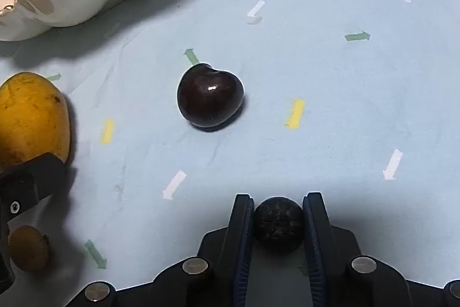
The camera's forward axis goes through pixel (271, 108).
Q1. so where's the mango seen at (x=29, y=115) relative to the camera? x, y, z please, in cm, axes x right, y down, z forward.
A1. (-12.2, -0.1, 12.9)

